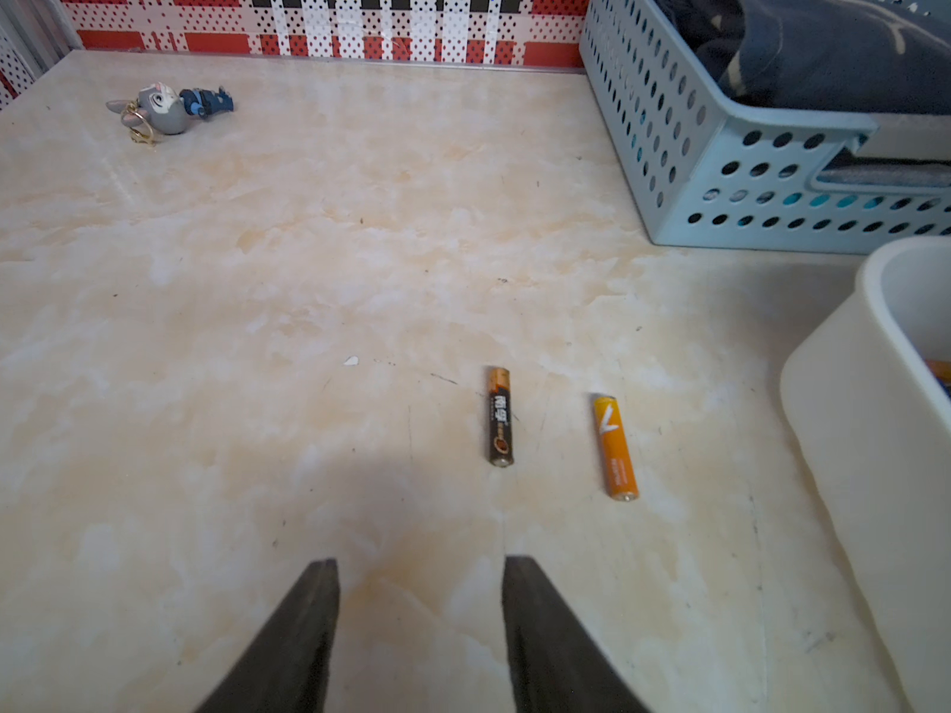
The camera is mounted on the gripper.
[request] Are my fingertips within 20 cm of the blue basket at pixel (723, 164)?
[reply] No
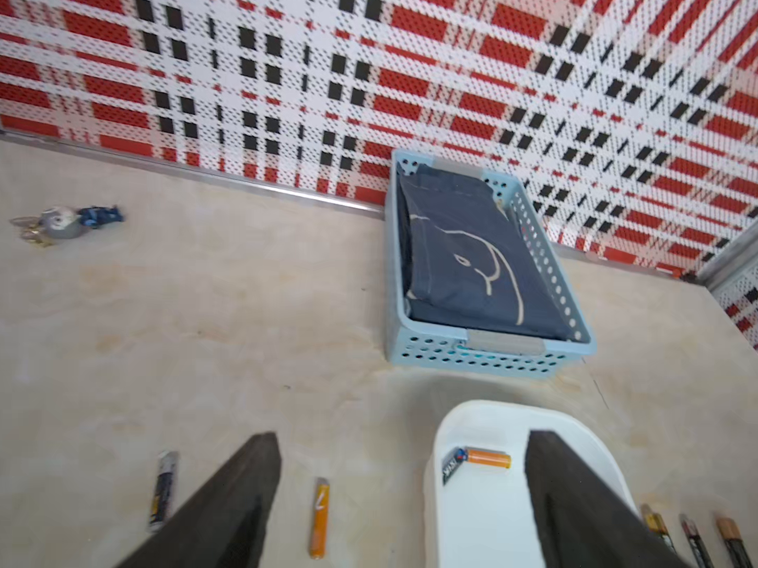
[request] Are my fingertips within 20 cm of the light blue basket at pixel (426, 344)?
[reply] No
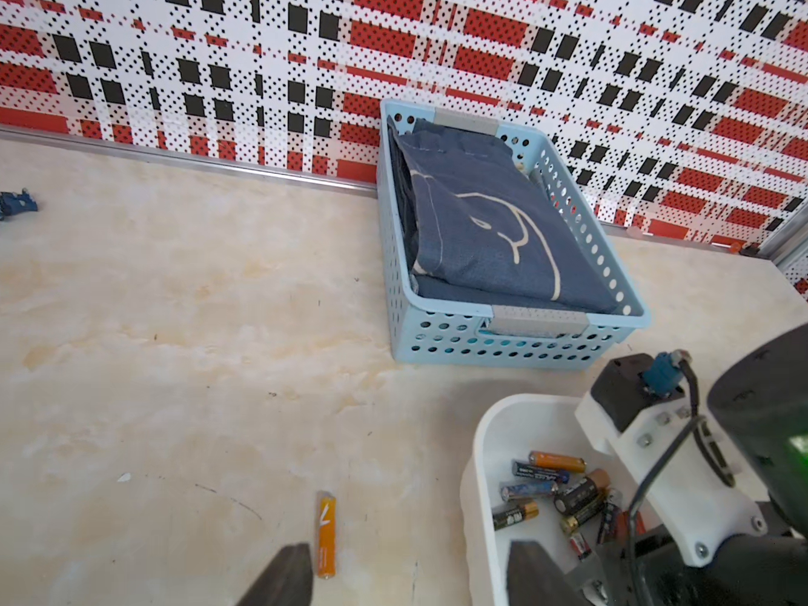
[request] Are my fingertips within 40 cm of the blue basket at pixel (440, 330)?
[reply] Yes
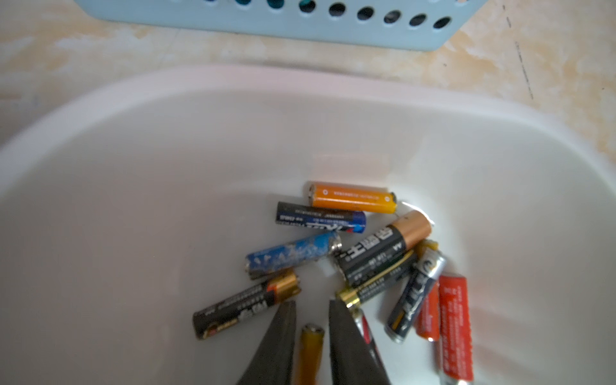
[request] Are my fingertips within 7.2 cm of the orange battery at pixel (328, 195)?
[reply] Yes
